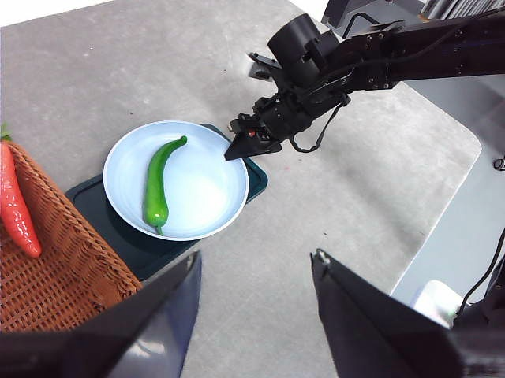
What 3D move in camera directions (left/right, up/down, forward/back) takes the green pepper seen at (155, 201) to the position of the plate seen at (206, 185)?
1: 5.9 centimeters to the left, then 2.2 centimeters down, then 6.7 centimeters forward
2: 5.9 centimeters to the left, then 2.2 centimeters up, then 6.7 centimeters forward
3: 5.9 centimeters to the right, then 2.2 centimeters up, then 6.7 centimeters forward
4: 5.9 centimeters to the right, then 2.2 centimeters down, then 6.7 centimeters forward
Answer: 3: 5.9 centimeters to the right, then 2.2 centimeters up, then 6.7 centimeters forward
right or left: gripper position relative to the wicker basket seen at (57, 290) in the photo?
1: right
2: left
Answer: 1: right
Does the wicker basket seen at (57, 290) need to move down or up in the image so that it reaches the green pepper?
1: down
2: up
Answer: 2: up
